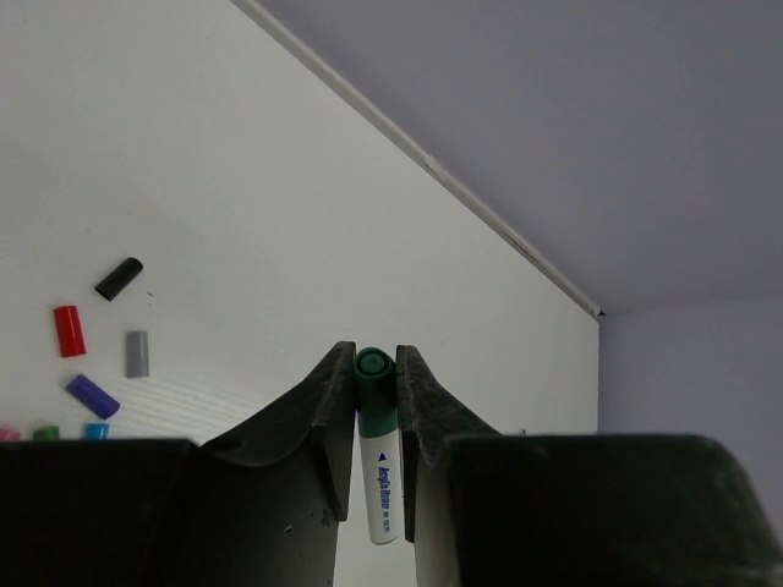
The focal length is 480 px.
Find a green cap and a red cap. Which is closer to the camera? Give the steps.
Green cap: at (373, 367), depth ≈ 13.5 cm
Red cap: at (66, 314), depth ≈ 27.9 cm
Depths: 13.5 < 27.9
Closer to the camera: green cap
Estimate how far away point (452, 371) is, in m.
0.554
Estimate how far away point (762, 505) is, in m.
0.685
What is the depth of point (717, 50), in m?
0.400
